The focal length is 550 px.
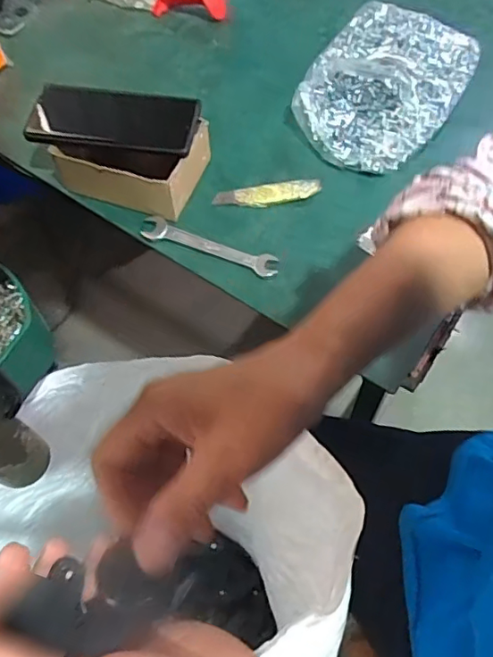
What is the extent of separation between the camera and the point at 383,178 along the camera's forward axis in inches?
22.88

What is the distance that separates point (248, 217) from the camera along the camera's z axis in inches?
21.72

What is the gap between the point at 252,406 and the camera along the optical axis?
0.799 ft

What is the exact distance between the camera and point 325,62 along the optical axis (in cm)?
62.9

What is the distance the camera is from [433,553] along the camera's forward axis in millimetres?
391

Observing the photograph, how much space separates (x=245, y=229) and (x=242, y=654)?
386 mm

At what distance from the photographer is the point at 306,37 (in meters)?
0.70

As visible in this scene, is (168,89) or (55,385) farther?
(168,89)

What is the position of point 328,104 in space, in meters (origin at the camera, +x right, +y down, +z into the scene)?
(0.091, -0.248, 0.621)

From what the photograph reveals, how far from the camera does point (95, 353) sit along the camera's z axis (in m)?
1.25

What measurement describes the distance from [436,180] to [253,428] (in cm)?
17.9

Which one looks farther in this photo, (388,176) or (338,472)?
(388,176)

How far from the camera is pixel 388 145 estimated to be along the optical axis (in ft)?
1.91

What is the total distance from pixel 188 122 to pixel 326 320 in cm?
32.0

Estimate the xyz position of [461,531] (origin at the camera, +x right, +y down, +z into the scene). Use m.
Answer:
(0.155, 0.146, 0.385)

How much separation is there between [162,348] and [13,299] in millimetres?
880

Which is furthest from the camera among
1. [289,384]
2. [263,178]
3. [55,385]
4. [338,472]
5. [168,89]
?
[168,89]

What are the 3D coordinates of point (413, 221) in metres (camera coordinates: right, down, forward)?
(0.092, -0.059, 0.303)

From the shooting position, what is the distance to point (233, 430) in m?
0.24

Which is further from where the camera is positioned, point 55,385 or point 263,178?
point 263,178

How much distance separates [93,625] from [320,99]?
0.56 metres

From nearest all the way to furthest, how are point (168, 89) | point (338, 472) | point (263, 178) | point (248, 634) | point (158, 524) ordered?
point (158, 524) → point (338, 472) → point (263, 178) → point (168, 89) → point (248, 634)

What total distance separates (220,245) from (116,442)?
305 millimetres
